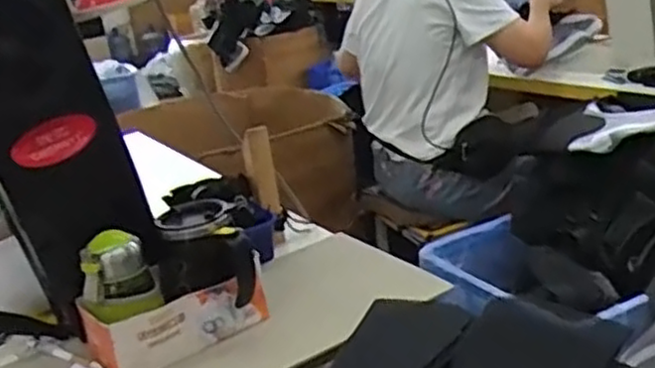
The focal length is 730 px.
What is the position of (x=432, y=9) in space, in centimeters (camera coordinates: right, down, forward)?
(25.2, -42.0, 176.0)

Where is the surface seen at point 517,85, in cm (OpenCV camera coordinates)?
(52.9, -27.4, 202.2)

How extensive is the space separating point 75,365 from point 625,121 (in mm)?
1094

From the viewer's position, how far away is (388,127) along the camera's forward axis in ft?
6.03

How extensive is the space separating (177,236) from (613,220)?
0.86m

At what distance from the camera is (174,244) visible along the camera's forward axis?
812 millimetres

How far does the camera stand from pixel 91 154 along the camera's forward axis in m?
0.80

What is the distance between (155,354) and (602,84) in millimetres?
1431

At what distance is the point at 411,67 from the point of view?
1803 mm

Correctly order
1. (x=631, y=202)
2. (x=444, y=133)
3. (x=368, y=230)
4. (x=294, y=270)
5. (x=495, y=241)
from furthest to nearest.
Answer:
(x=368, y=230)
(x=444, y=133)
(x=495, y=241)
(x=631, y=202)
(x=294, y=270)

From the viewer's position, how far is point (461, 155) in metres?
1.73

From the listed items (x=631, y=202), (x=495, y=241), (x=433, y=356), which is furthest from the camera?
(x=495, y=241)

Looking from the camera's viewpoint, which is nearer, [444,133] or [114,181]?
[114,181]

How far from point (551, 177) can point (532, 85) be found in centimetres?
69.1

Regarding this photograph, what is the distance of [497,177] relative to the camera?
1732 mm

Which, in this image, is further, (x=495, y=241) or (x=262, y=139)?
(x=495, y=241)

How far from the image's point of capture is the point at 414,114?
1739 millimetres

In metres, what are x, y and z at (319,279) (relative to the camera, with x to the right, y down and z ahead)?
(-0.011, 0.123, 0.946)

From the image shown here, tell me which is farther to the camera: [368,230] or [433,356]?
[368,230]

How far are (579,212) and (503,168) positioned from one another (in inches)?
14.44

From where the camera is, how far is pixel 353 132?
6.931ft

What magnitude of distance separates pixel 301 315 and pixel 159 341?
177 mm

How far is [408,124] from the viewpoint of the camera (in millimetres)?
1773
